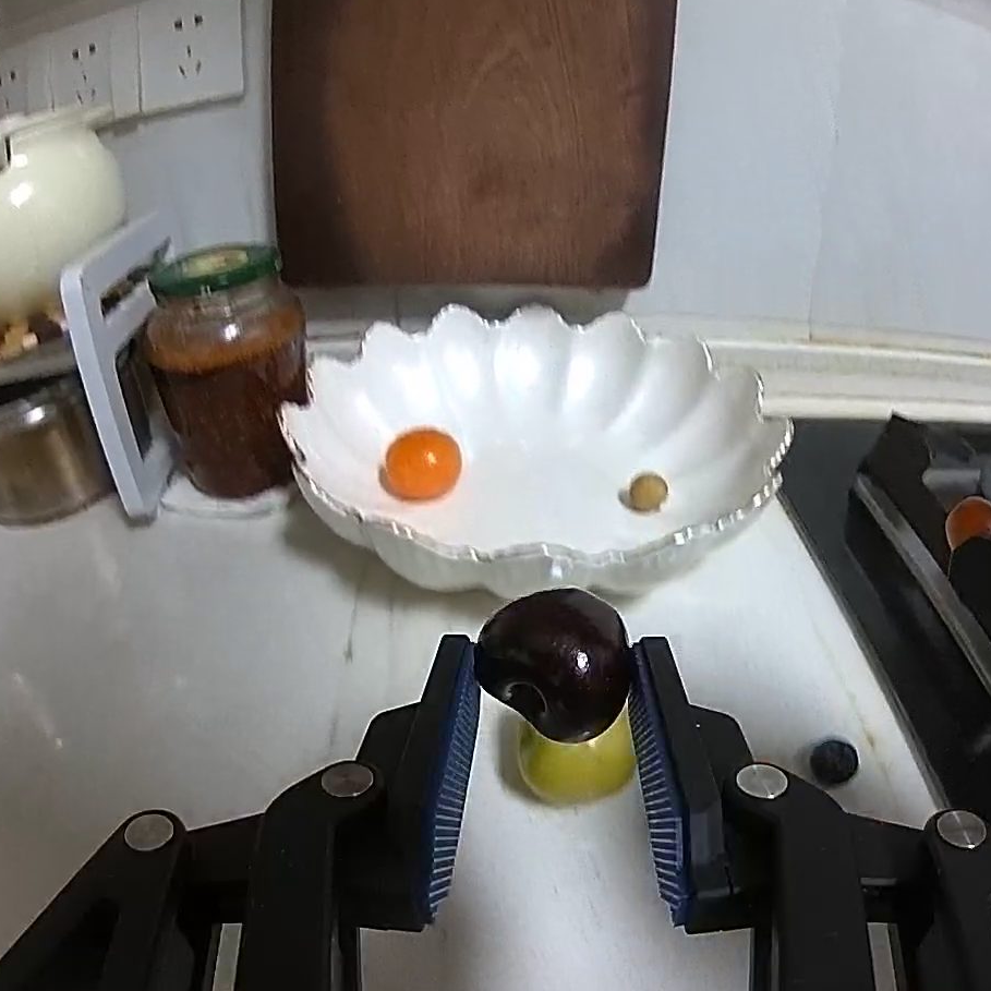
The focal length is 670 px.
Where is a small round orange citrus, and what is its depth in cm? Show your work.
Location: (421, 462)
Edge pixels: (381, 464), (462, 464)
Span in pixels = 462 - 381 = 81 px
Physical span ≈ 4.7 cm
Distance = focal length * physical span / span in pixels = 670 * 4.7 / 81 = 38.9 cm
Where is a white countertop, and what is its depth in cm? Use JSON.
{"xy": [14, 704], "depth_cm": 24.5}
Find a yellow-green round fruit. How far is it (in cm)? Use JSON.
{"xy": [578, 763], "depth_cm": 22.1}
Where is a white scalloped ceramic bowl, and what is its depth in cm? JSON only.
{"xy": [528, 409], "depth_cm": 48.3}
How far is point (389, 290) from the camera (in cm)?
48.7
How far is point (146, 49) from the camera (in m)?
0.345
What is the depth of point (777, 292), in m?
0.513
